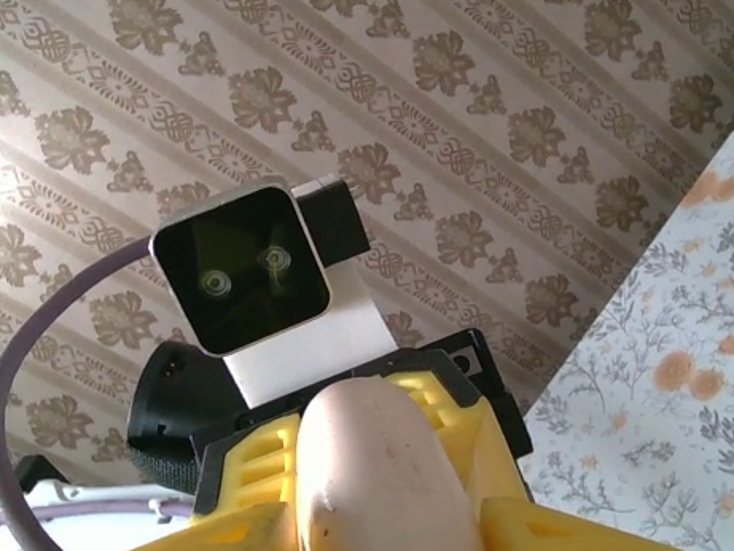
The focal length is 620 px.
Q: How far is the case at (382, 523) from the spot at (712, 378)?
A) 51.4 centimetres
B) 34.5 centimetres
A: A)
Q: The case at (382, 523) is it farther from camera than the spot at (438, 34)?
A) Yes
B) No
A: B)
Q: what depth is the spot at (261, 163) at
A) 127.8 centimetres
B) 66.9 centimetres
A: B)
Q: Taking 40 centimetres as the threshold, is the spot at (222, 105) beyond it from the camera?
A) Yes
B) No
A: A)
Q: What is the depth value of the spot at (43, 441)?
A) 13.5 centimetres
B) 23.4 centimetres
C) 70.4 centimetres
D) 40.6 centimetres
A: C)
Q: How far does the spot at (690, 123) sit from the spot at (239, 62)?
A) 24.0 centimetres
B) 52.0 centimetres
A: B)
